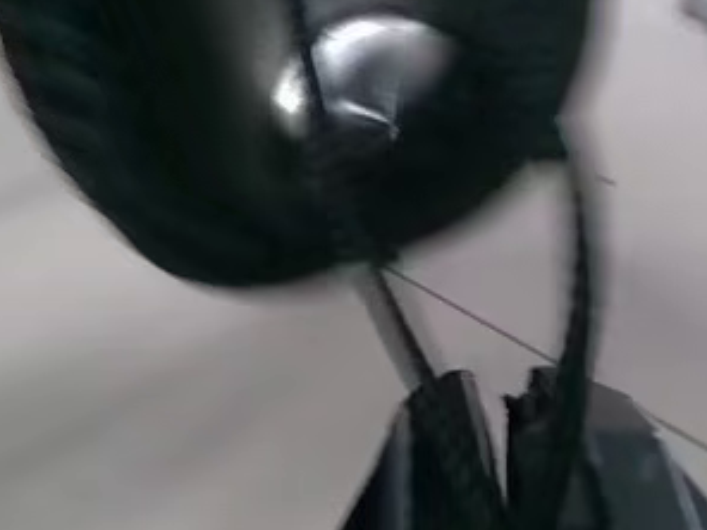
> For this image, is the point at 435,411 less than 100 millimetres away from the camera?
yep
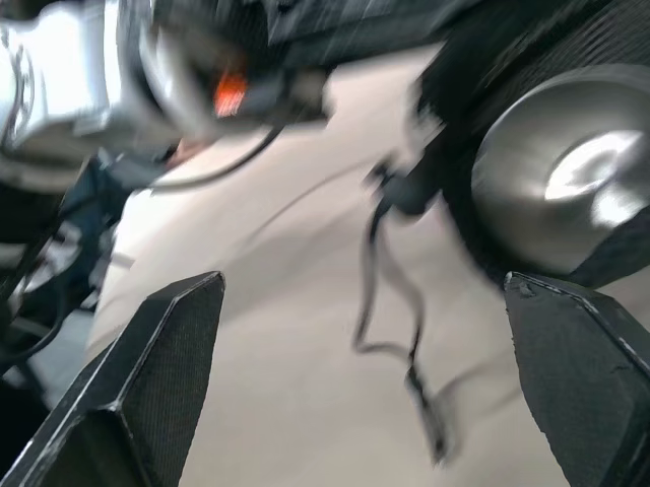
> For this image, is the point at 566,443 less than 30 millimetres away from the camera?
nope
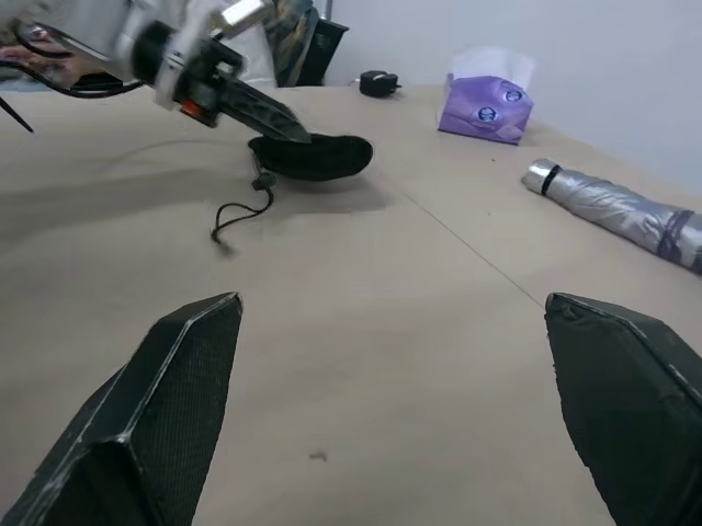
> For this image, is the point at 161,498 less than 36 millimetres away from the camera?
nope
